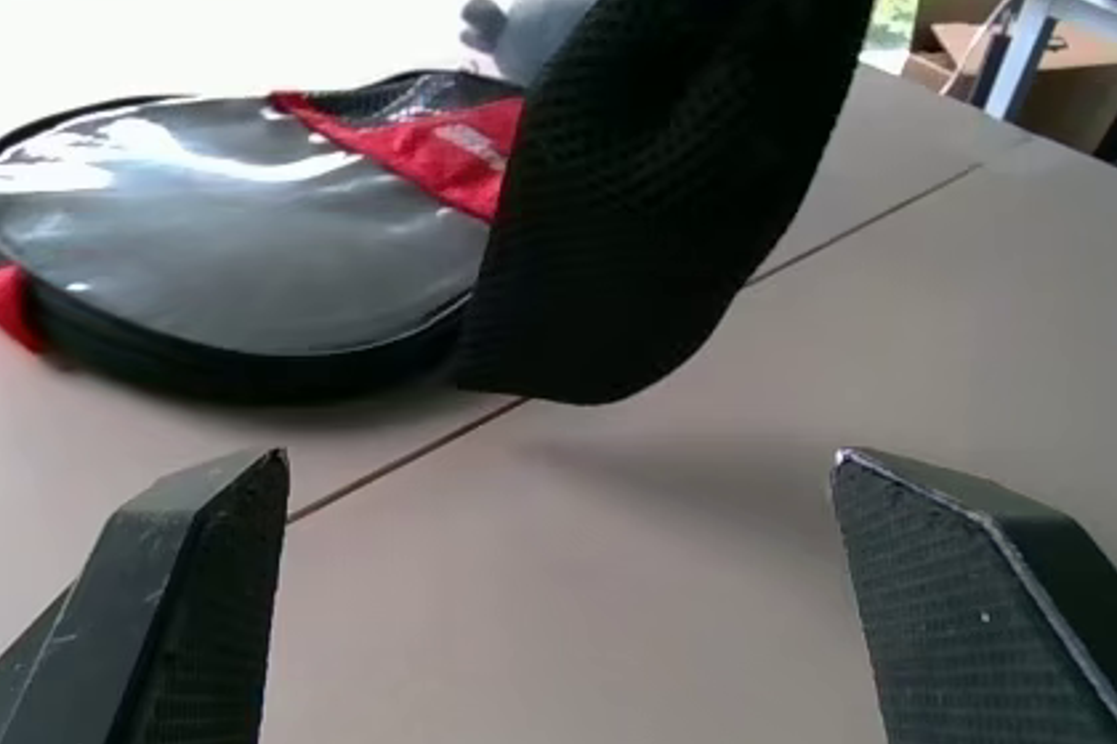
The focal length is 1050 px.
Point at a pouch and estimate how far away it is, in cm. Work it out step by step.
Location: (671, 160)
Opposite edges: (550, 65), (812, 175)
Size in the image = √((812 - 550)² + (175 - 65)²) = 284 px
Real size ≈ 5.9 cm
Distance from the camera = focal length · real size / size in the image = 1050 · 5.9 / 284 = 21.8 cm
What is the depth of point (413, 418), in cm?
30.8
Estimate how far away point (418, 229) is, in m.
0.355
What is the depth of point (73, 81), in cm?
43.3
